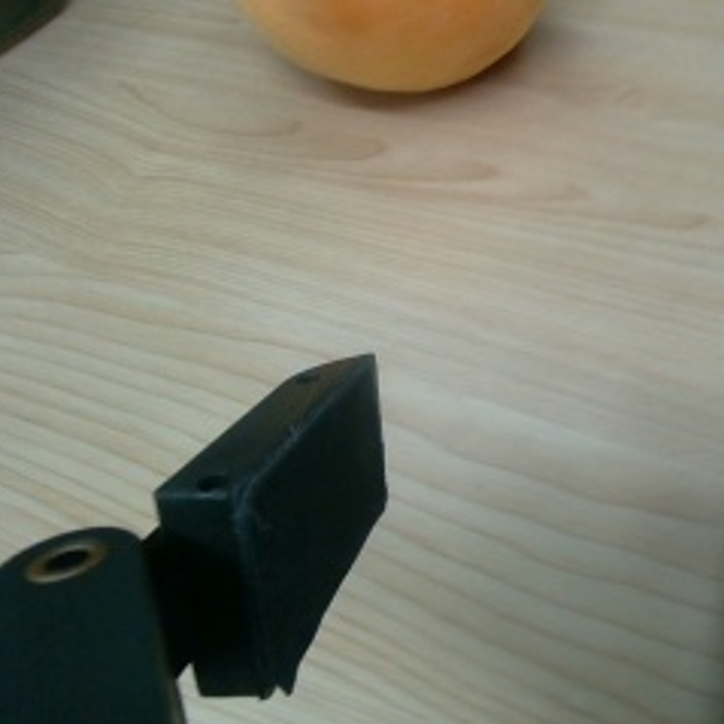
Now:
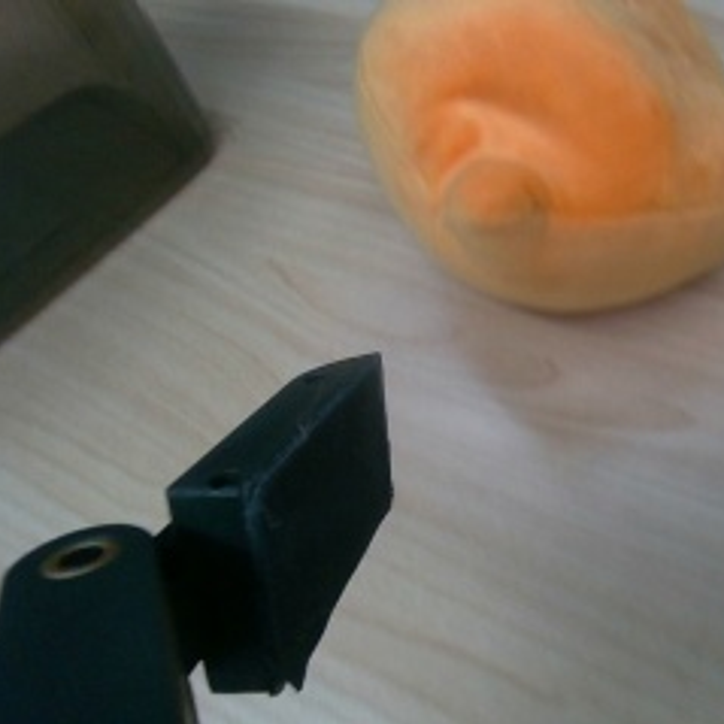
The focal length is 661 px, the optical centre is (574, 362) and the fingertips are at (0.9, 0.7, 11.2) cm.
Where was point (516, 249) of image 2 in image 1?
out of view
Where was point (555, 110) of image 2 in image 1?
out of view
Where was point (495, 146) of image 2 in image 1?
out of view
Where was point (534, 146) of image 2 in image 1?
out of view
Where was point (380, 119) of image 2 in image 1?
out of view
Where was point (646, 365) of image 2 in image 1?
[461, 137]
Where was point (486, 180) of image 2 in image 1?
out of view
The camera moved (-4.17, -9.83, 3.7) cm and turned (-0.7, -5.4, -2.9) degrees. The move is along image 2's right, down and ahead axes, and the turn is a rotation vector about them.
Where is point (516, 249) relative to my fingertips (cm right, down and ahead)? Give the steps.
In image 1: out of view, so can't triangulate
Estimated depth ≈ 18.2 cm
Right of the camera = (x - centre x) * depth / focal length = (516 - 574) * 18.2 / 661 = -1.6 cm
Down from the camera = (y - centre y) * depth / focal length = (249 - 362) * 18.2 / 661 = -3.1 cm
Offset = (right, down, depth) - fingertips = (-1.6, -3.1, 18.2) - (0.9, 0.7, 11.2) = (-2.5, -3.8, 7.0) cm
Would closing now pinch that exact spot? no
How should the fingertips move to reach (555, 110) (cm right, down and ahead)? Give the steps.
In image 1: out of view, so can't triangulate
Estimated depth ≈ 17.3 cm
Right of the camera = (x - centre x) * depth / focal length = (555 - 574) * 17.3 / 661 = -0.5 cm
Down from the camera = (y - centre y) * depth / focal length = (110 - 362) * 17.3 / 661 = -6.6 cm
Offset = (right, down, depth) - fingertips = (-0.5, -6.6, 17.3) - (0.9, 0.7, 11.2) = (-1.4, -7.3, 6.1) cm
Would closing now pinch that exact spot? no
